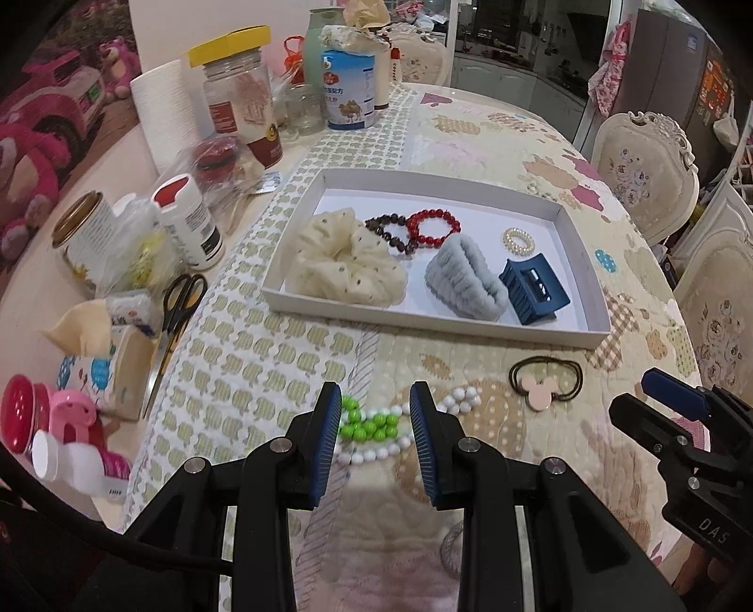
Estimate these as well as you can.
the cream scrunchie width (m) = 0.098
measured depth of the camel-print tin at x=348, y=75 (m) = 0.385
farther object (the shallow white cardboard tray | the cream scrunchie) = shallow white cardboard tray
distance from the cream scrunchie at x=341, y=262 to the camel-print tin at x=348, y=75 (m) = 0.414
